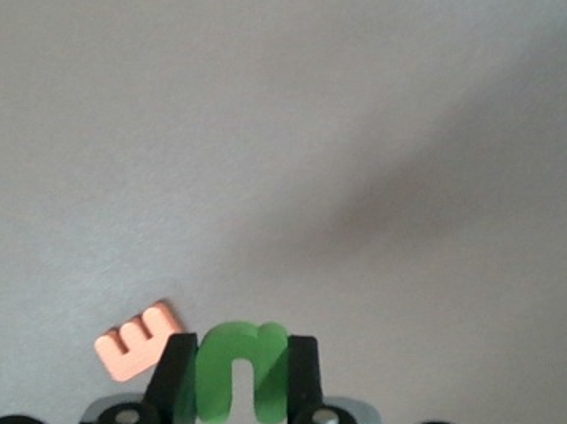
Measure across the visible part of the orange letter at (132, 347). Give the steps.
True size ≈ 3.5 cm
Endpoints: (103, 365), (179, 319)
Apparent size = √((179 − 103)² + (365 − 319)²) = 89 px
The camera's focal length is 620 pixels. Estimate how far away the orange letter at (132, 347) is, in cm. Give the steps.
Distance = focal length × true size ÷ apparent size = 620 × 3.5 ÷ 89 = 24.4 cm
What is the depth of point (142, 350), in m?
0.244
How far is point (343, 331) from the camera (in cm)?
24.6
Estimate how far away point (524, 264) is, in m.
0.240
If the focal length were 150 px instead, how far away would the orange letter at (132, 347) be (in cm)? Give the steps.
Distance = focal length × true size ÷ apparent size = 150 × 3.5 ÷ 89 = 5.9 cm
